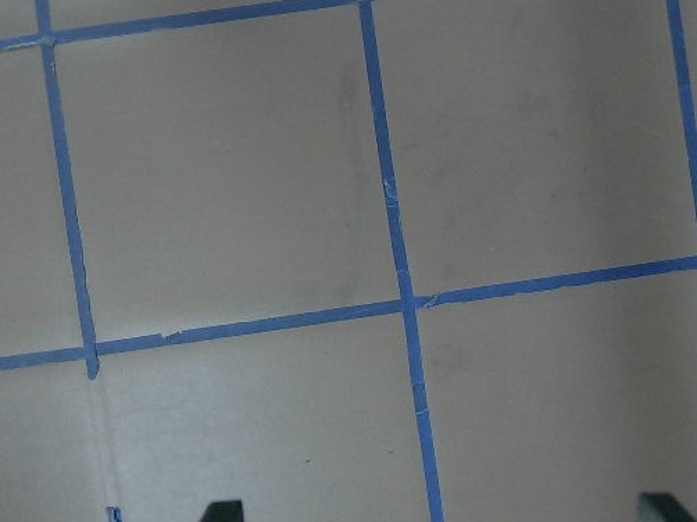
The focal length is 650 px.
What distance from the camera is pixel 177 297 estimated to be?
1.655ft

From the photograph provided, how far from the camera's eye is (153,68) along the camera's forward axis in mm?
505

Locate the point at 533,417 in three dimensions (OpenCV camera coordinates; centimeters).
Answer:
(14.5, 12.2, 49.4)

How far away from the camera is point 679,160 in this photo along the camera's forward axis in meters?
0.490

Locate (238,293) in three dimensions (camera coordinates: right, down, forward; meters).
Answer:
(-0.085, 0.025, 0.503)

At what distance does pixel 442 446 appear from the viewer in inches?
19.58

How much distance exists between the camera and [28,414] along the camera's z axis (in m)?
0.509

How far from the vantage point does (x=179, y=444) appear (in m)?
0.505

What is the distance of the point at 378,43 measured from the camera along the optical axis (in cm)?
49.8

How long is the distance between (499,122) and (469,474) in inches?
10.80

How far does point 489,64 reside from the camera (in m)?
0.495

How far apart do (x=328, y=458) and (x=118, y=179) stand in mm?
268

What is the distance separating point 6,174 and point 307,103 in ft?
0.772

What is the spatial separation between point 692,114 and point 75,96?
47.4 centimetres

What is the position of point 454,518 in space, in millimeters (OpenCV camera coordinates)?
(83, 202, 497)

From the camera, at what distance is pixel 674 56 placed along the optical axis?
490 millimetres

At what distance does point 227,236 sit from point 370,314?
125 millimetres

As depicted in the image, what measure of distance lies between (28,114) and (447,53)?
0.322 meters
